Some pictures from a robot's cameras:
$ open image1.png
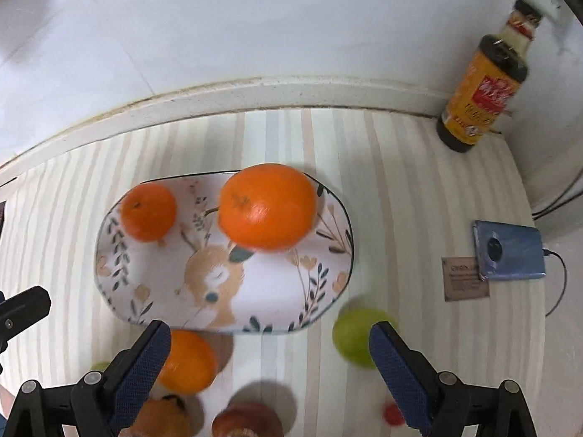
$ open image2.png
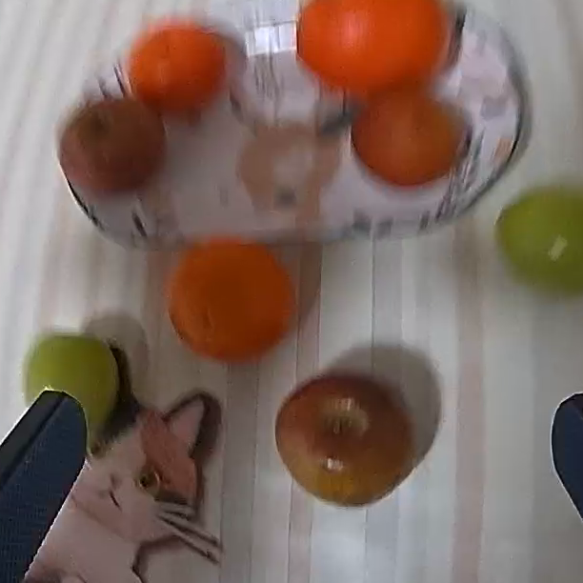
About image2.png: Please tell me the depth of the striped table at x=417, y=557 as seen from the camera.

26.3 centimetres

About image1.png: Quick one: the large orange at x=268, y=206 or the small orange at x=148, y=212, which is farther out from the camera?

the small orange

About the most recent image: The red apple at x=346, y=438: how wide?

6.1 centimetres

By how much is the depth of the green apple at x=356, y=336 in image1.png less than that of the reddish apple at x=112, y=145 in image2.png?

11.0 centimetres

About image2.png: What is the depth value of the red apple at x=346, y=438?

24.0 centimetres

